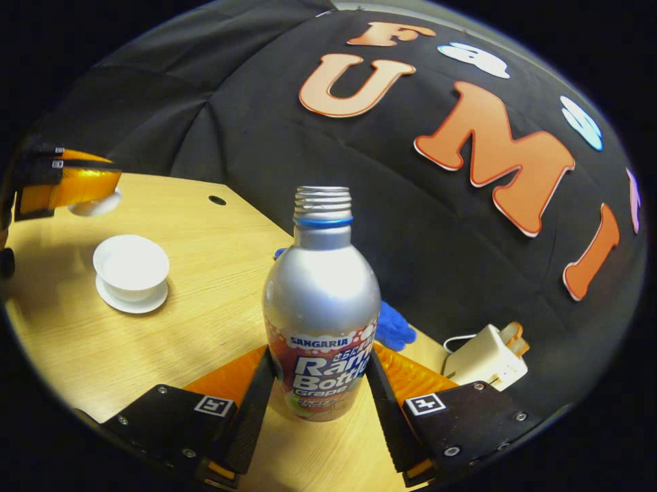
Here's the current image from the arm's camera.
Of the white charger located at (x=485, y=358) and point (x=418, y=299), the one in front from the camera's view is the white charger located at (x=485, y=358).
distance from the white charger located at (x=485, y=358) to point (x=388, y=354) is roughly 14.0 in
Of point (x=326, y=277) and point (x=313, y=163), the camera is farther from point (x=313, y=163).
